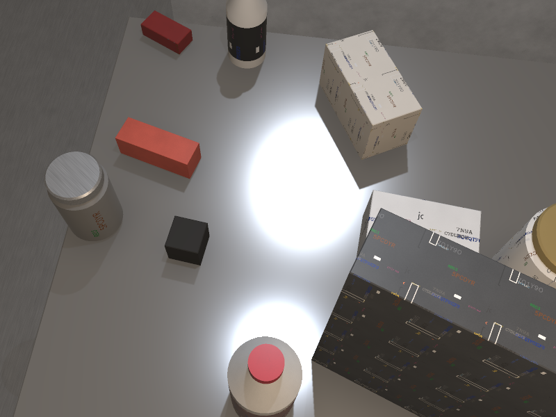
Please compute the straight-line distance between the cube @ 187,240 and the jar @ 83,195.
about 0.122 metres
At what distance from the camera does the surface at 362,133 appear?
about 0.721 metres
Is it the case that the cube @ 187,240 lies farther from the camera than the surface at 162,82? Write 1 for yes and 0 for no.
0
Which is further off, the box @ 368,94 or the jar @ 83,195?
the box
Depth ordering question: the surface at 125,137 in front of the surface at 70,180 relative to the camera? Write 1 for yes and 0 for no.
0
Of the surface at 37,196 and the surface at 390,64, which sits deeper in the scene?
the surface at 37,196
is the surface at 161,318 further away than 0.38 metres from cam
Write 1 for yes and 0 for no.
1
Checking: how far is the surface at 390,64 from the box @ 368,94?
about 0.055 metres
